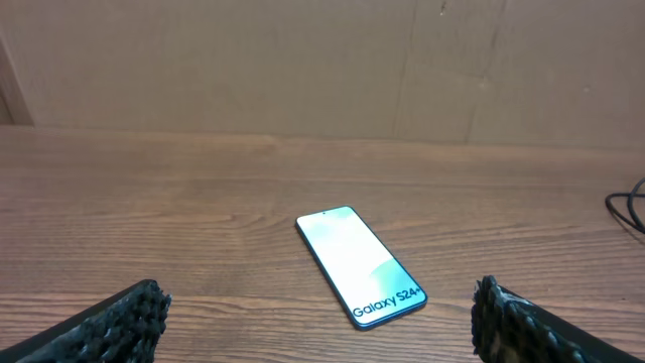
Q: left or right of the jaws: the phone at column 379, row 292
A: right
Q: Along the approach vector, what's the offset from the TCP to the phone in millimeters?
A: 150 millimeters
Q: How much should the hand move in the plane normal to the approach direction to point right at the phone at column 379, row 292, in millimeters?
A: right: 51 millimeters and down: 147 millimeters
